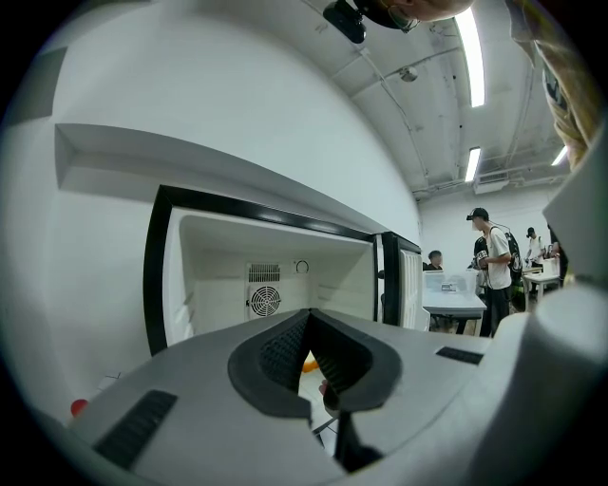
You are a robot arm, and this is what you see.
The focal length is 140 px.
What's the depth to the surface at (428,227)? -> roughly 3127 mm
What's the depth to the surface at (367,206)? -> roughly 913 mm
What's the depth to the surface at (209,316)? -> roughly 273 mm
